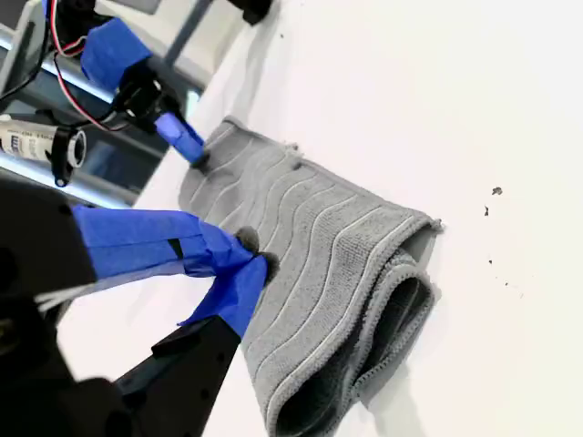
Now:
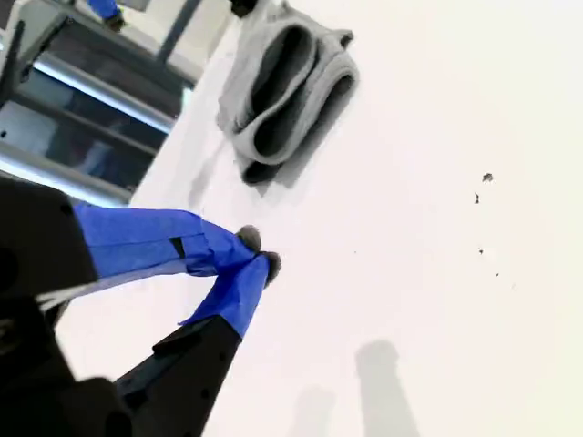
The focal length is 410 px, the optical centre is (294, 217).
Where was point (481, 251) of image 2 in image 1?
[490, 261]
